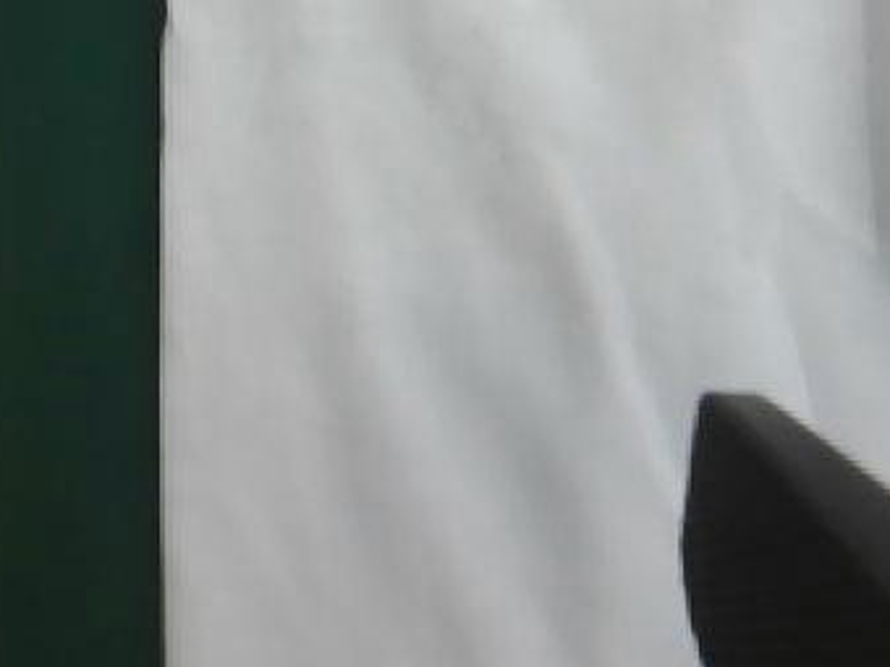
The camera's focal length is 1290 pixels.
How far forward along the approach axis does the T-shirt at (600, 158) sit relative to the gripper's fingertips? 11.8 cm or so.
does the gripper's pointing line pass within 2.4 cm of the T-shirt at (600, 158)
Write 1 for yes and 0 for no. 0
